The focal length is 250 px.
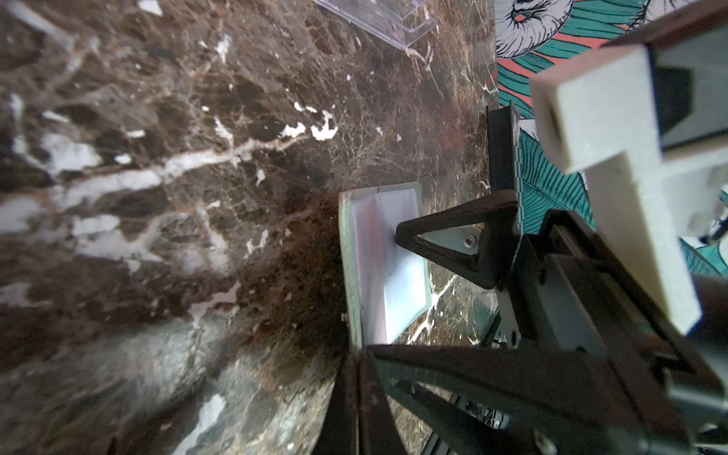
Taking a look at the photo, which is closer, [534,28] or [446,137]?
[446,137]

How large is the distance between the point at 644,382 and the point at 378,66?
7.75 inches

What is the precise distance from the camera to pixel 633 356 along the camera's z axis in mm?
74

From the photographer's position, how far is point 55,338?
65 millimetres

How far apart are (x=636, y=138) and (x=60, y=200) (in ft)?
0.517

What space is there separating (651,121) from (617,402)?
70 millimetres

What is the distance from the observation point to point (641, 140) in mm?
72

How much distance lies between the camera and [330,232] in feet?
0.464

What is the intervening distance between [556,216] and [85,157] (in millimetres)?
202

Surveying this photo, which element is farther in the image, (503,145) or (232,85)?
(503,145)

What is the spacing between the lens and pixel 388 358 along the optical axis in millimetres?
99

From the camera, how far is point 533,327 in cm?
13.6

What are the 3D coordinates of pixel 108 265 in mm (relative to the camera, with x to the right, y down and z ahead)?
(-71, 12, 73)

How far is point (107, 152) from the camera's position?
74 millimetres

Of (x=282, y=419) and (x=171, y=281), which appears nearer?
(x=171, y=281)

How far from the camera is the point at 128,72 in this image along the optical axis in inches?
3.05

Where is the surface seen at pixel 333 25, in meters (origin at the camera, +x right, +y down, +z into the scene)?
(-0.013, -0.107, 0.150)
